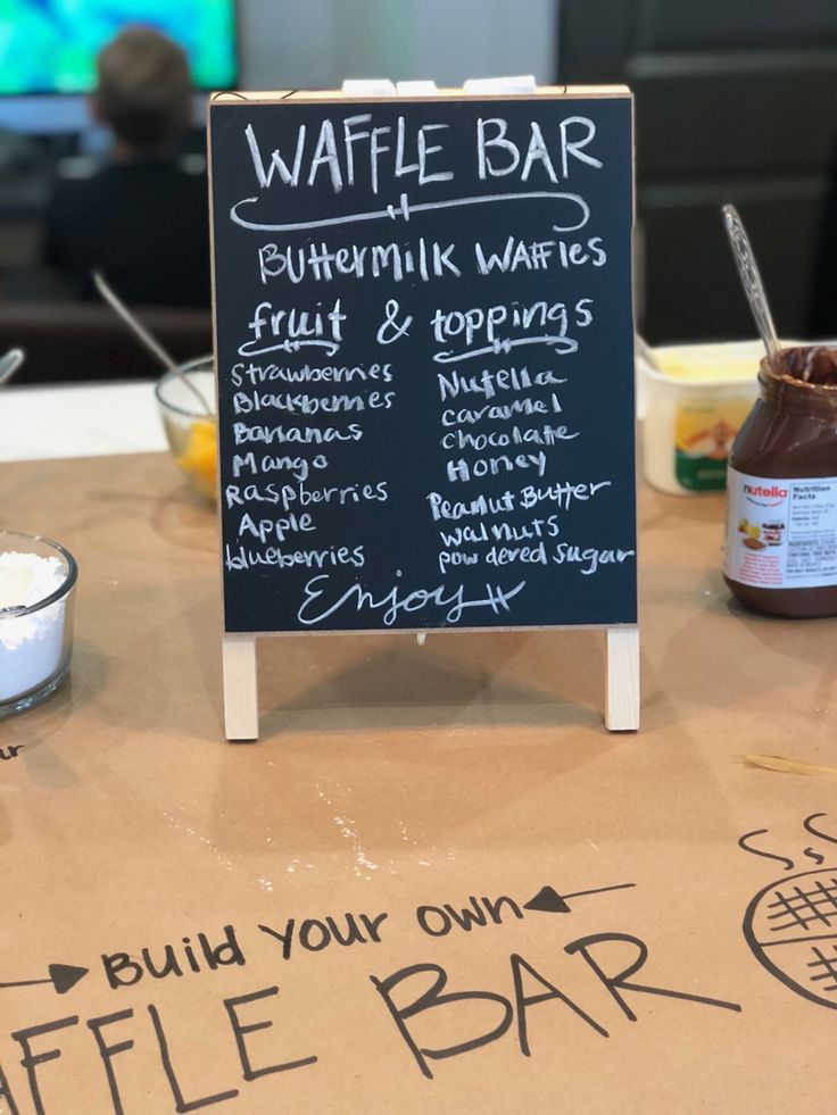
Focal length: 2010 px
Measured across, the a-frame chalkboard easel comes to 20 centimetres.
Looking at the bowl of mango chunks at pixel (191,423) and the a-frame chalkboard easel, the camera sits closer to the a-frame chalkboard easel.
